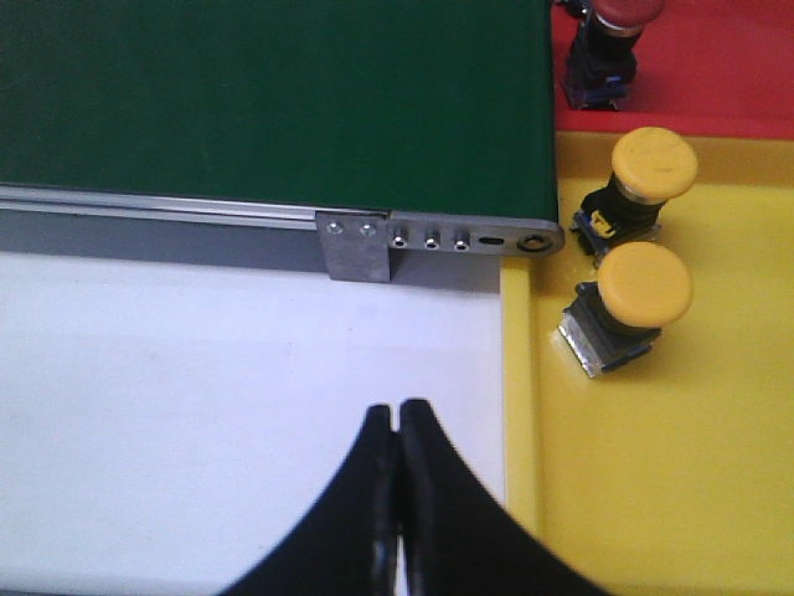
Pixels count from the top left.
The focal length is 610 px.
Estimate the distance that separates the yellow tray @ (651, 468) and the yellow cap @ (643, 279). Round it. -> 10 cm
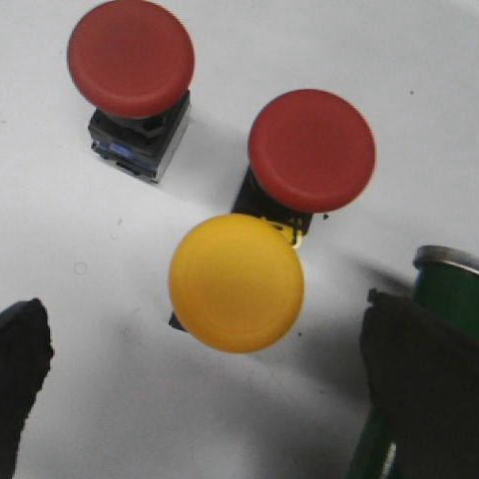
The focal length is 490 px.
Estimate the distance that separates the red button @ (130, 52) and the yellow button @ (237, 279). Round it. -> 7 cm
